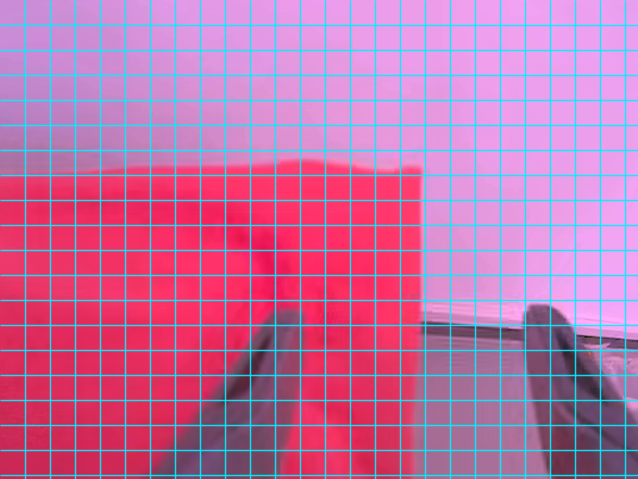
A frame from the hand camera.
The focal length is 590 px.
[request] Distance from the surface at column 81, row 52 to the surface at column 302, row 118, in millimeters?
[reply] 131 mm
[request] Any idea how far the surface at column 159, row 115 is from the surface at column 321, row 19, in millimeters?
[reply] 120 mm
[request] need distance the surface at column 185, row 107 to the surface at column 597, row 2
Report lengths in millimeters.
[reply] 271 mm
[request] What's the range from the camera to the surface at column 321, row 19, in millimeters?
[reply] 370 mm
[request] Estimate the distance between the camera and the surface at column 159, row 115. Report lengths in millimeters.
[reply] 408 mm
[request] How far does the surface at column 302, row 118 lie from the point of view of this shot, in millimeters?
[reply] 417 mm
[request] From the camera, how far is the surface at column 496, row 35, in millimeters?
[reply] 382 mm
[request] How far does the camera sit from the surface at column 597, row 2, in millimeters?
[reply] 368 mm
